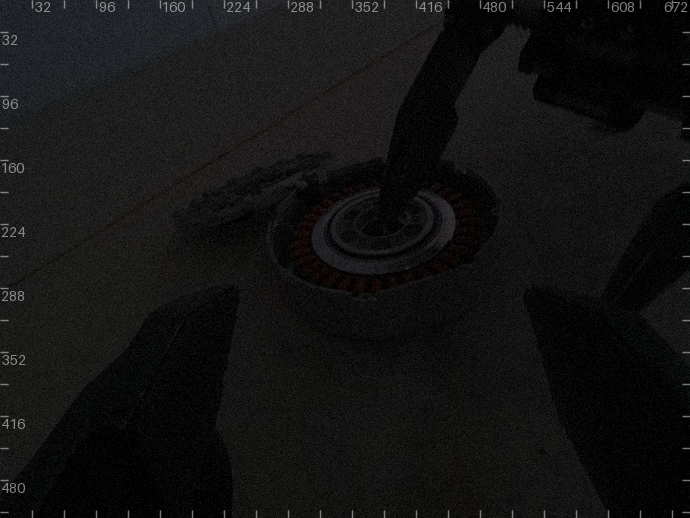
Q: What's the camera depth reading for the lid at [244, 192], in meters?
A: Estimated at 0.232 m.
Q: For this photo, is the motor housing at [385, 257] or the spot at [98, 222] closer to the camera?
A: The motor housing at [385, 257], I think.
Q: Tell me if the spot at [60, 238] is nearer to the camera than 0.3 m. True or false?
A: True.
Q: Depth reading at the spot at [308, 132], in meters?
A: Looks like 0.306 m.
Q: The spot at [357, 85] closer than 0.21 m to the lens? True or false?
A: False.
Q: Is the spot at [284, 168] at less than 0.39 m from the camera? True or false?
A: True.
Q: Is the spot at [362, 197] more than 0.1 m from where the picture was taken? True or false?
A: True.
